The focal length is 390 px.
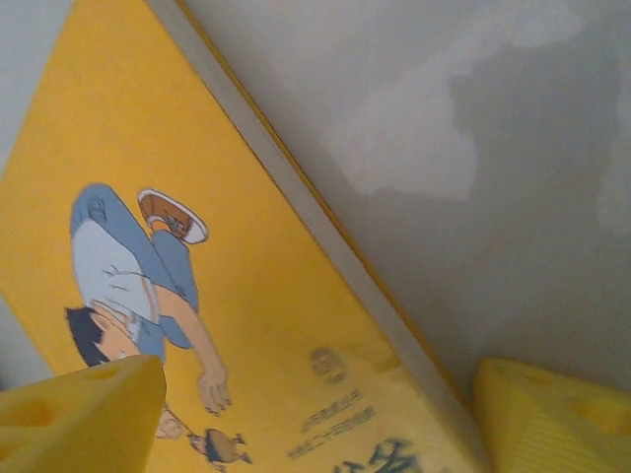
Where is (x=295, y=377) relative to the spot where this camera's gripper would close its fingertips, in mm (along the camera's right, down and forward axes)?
(-6, 2, 3)

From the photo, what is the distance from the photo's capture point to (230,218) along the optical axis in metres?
0.09

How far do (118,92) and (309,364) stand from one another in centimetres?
8.4

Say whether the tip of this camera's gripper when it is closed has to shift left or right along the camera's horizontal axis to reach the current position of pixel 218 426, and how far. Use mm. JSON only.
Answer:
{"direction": "left", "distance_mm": 30}

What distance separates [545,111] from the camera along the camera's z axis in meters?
0.07

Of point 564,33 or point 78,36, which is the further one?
point 78,36

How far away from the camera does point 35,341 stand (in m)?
0.16

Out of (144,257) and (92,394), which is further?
(144,257)

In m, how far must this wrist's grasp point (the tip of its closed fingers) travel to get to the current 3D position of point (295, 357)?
0.007

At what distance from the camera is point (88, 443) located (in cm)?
6.5

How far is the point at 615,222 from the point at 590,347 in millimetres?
27

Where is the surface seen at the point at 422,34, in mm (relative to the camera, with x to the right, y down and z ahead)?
(22, -40, 76)

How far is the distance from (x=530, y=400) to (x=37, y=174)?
150 mm

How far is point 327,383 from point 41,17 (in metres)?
0.14

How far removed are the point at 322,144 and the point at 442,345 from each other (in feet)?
0.18

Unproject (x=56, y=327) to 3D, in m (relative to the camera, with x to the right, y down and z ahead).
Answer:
(-0.099, 0.035, 0.148)

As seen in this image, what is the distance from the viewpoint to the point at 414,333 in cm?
9.5

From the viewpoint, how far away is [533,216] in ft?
0.25

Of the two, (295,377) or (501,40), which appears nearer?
(501,40)

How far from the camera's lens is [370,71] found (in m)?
0.08

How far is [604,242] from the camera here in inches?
2.86

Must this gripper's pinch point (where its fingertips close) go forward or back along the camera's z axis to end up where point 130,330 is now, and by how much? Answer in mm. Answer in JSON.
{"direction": "forward", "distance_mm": 31}

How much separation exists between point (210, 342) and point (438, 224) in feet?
0.23

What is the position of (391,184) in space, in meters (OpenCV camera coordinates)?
(0.018, -0.012, 0.087)

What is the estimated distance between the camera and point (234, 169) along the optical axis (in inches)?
3.51
